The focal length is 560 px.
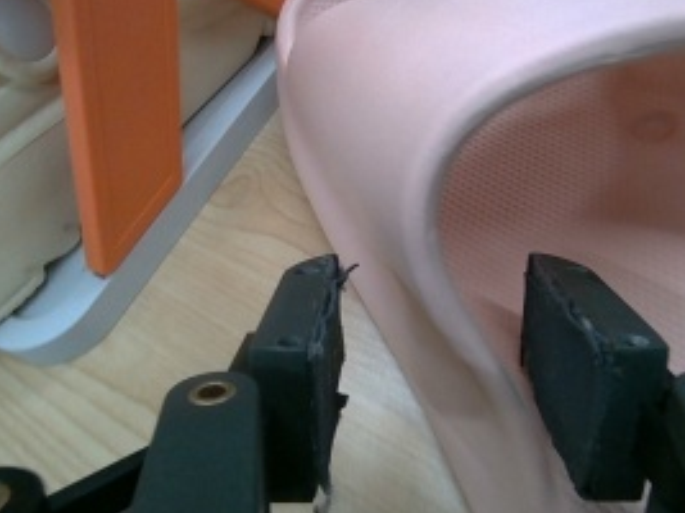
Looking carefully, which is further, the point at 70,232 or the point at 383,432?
the point at 70,232

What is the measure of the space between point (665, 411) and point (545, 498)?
0.114 ft

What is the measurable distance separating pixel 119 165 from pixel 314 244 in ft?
0.188

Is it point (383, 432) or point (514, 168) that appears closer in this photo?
point (383, 432)

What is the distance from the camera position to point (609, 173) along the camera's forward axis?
15.0 cm

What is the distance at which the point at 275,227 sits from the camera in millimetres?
177

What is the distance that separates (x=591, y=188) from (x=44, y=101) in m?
0.149

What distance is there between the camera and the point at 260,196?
0.606 ft

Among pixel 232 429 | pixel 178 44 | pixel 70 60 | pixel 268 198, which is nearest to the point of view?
pixel 232 429

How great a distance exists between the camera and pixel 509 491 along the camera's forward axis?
0.105 m

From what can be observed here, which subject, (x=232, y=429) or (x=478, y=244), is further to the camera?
(x=478, y=244)

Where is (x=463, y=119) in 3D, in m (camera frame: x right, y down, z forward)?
(0.019, -0.021, 0.086)

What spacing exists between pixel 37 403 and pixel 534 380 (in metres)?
0.143

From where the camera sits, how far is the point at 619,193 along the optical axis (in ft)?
0.486

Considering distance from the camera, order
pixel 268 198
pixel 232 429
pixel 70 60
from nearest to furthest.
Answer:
1. pixel 232 429
2. pixel 70 60
3. pixel 268 198

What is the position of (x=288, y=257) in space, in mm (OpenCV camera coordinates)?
(-16, 0, 170)

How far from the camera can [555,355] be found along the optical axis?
0.084m

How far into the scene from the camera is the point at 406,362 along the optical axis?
14.0cm

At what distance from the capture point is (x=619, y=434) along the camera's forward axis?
0.071m

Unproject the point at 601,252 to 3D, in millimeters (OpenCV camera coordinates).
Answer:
(69, -1, 143)

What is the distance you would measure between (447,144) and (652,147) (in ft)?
0.295

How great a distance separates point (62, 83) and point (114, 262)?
1.98 inches

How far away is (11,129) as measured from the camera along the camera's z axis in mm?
149
